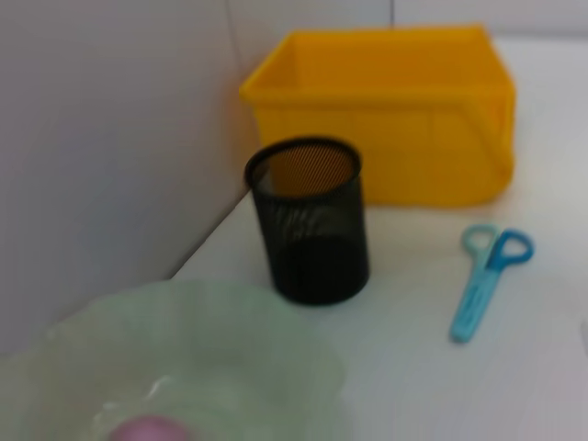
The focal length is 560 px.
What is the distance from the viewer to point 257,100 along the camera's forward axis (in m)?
0.461

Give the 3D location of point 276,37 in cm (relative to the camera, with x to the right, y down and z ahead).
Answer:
(-1.2, -18.7, 56.7)

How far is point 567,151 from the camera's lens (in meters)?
0.537

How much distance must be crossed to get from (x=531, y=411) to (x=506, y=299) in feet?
0.297

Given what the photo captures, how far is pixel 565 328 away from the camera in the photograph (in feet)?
1.221

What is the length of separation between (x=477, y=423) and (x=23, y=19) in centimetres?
34.7

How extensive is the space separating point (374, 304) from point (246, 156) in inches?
8.49

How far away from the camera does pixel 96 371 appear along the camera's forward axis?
1.190 feet

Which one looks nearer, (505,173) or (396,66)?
(505,173)

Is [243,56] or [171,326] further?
[243,56]

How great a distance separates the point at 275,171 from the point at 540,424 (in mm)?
241

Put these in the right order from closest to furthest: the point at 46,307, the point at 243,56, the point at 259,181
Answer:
the point at 46,307 → the point at 259,181 → the point at 243,56

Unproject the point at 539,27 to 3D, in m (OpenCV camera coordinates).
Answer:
(0.344, -0.267, 0.770)

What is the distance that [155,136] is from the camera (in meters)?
0.431

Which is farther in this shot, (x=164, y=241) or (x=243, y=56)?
(x=243, y=56)

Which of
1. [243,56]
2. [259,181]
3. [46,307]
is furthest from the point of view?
[243,56]

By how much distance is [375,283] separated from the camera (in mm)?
431

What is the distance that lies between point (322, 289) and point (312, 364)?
9.2 centimetres

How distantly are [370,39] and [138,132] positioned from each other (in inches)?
9.74

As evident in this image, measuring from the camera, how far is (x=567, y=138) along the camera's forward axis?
1.822 feet

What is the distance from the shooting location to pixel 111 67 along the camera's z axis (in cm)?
38.1

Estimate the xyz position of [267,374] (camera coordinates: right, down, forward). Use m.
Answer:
(-0.012, 0.095, 0.352)

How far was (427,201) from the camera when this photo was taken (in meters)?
0.490
